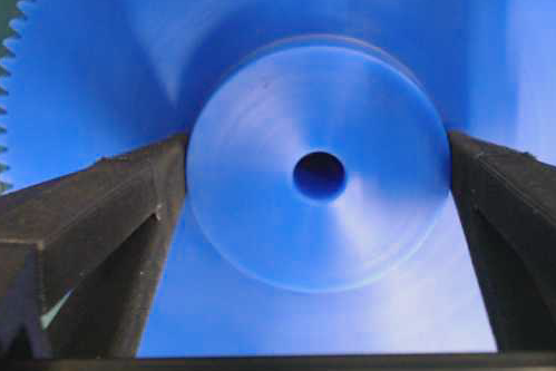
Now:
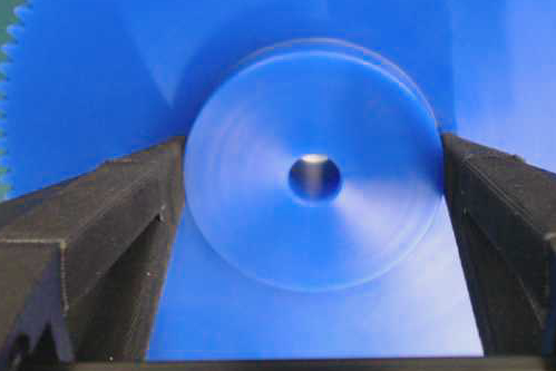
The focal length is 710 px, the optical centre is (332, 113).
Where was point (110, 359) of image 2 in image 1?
on the gripper
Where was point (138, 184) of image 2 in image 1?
on the gripper
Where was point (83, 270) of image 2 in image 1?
on the gripper
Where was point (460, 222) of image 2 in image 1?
on the gripper
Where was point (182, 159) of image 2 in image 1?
moved
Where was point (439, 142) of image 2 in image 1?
moved
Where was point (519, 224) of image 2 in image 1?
on the gripper
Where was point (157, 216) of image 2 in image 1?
on the gripper
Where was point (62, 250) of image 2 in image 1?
on the gripper
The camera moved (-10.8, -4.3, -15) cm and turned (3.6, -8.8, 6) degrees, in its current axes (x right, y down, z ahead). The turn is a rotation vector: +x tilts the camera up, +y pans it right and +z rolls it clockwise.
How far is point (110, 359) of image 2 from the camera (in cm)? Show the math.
Match in image 1: it moves with the camera, so can't triangulate
Depth by eye ≈ 12.1 cm
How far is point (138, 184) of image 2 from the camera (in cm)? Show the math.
Match in image 1: it moves with the camera, so can't triangulate
Depth by eye ≈ 12.7 cm
